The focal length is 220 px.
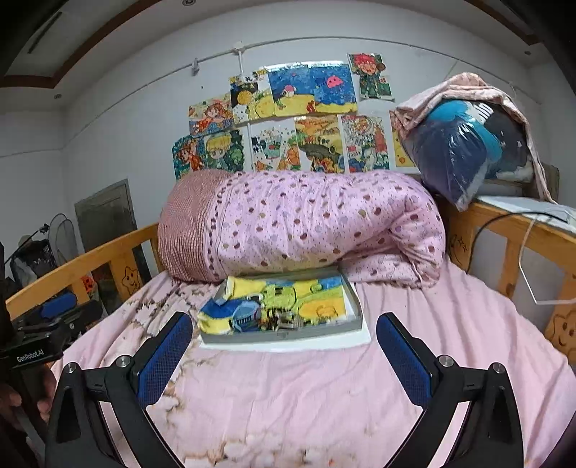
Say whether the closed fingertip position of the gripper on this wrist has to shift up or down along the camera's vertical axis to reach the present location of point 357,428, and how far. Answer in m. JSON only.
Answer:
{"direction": "down", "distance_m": 0.199}

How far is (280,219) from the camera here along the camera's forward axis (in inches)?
23.43

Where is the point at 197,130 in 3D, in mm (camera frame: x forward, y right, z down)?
(1173, -547, -762)

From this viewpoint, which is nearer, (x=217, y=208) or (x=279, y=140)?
(x=217, y=208)

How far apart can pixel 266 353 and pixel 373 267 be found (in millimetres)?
362

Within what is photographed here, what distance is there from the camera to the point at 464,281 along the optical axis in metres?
0.409

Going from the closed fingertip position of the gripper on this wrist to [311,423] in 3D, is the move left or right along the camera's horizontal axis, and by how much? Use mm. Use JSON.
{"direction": "right", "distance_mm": 36}

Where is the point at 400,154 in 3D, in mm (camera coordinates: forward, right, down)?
(1118, 706, -581)

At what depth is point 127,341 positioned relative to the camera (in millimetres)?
419

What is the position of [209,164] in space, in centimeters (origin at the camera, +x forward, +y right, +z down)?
(124.4, -46.3, -53.3)

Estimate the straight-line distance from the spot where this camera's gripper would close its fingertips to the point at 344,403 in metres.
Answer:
0.243

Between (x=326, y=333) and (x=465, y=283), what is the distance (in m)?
0.366

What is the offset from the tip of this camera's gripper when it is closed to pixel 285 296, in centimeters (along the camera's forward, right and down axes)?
(45.4, 0.3, 8.4)

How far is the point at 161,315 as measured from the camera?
52.8cm

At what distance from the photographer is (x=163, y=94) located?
1.091 metres

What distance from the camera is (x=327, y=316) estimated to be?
475 millimetres

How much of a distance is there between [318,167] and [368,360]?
109.9cm

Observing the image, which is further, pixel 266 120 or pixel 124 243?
pixel 266 120

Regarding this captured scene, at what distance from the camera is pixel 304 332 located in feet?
1.363

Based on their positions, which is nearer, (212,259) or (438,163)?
(438,163)

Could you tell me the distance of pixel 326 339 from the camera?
41.1cm

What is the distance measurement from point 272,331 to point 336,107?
1224mm

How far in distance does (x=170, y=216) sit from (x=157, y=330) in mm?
413

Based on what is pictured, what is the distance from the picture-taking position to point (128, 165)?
1279 mm

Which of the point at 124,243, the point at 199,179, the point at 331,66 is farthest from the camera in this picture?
the point at 331,66

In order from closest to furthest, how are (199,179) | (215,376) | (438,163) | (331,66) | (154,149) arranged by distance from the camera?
(215,376)
(438,163)
(199,179)
(331,66)
(154,149)

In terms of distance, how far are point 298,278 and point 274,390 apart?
0.367 metres
